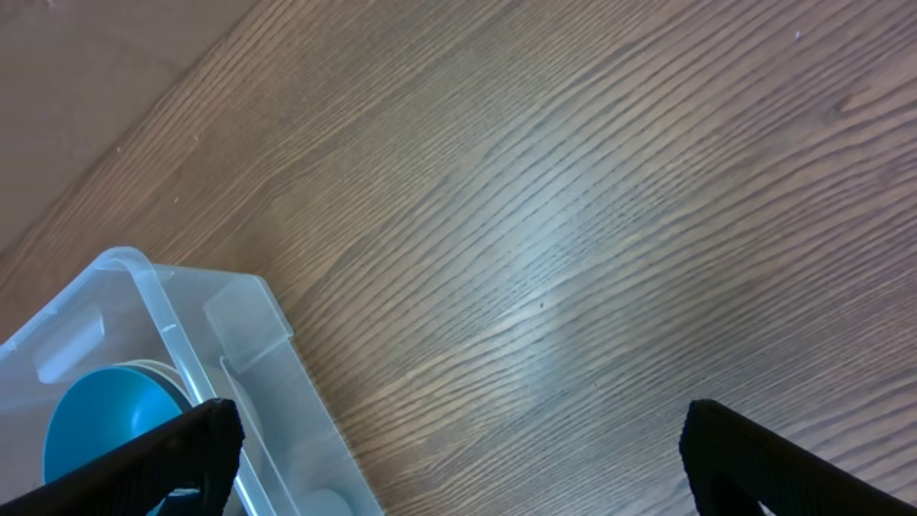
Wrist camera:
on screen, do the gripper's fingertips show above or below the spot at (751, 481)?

above

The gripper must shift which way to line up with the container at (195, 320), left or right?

left

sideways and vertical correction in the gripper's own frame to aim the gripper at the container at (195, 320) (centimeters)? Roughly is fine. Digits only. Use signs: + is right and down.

-19, 11

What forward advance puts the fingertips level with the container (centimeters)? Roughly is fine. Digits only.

21

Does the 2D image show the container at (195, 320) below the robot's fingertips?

no

